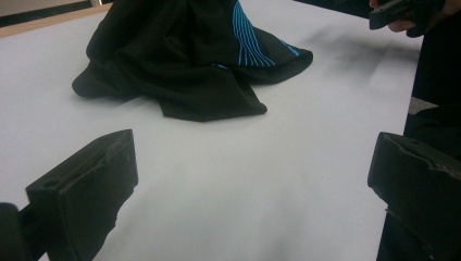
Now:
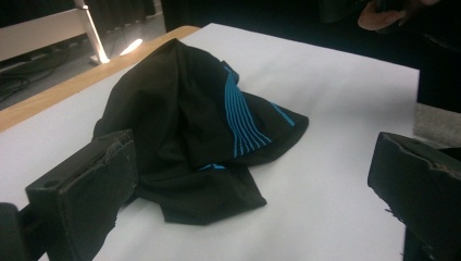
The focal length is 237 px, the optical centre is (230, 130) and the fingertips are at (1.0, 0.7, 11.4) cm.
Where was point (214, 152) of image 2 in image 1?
[220, 54]
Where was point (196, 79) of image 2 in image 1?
out of view
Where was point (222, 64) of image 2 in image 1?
out of view
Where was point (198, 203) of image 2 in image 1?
[199, 98]
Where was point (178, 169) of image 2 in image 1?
[181, 64]
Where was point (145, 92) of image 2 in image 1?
out of view
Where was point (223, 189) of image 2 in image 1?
[227, 86]
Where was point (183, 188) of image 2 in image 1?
[185, 81]
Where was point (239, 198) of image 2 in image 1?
[241, 96]
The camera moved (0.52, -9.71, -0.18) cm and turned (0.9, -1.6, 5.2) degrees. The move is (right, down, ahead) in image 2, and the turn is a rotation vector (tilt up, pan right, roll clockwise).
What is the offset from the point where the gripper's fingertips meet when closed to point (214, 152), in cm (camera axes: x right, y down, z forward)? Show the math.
Match in image 1: (220, 54)
Lens distortion: small
Corrected for the turn = (220, 54) rotated by (-0.9, 1.6, -5.2) degrees = (220, 59)
Disparity in y = 59 - 152 = -93 px
Pixels from centre = 59 - 130 = -71 px
Depth = (focal length * move down - pixels from centre * move ahead) / disparity = (237 * (-9.71) - (-71) * (-0.18)) / (-93) = (-2301.27 - 12.78) / (-93) = -2314.05 / (-93) = 24.9 cm
Right of the camera = (x - centre x) * depth / focal length = (214 - 230) * 24.9 / 237 = -1.7 cm
Down from the camera = (y - centre y) * depth / focal length = (152 - 130) * 24.9 / 237 = 2.3 cm
From the fingertips = (right, down, depth) - fingertips = (-1.7, 2.3, 24.9) - (1.0, 0.7, 11.4) = (-2.7, 1.6, 13.5) cm
Between the fingers? no
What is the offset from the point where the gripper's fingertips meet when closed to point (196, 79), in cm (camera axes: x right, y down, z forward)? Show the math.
Match in image 1: out of view, so can't triangulate
Depth ≈ 25.5 cm
Right of the camera = (x - centre x) * depth / focal length = (196 - 230) * 25.5 / 237 = -3.7 cm
Down from the camera = (y - centre y) * depth / focal length = (79 - 130) * 25.5 / 237 = -5.5 cm
From the fingertips = (right, down, depth) - fingertips = (-3.7, -5.5, 25.5) - (1.0, 0.7, 11.4) = (-4.7, -6.2, 14.1) cm
Between the fingers? no
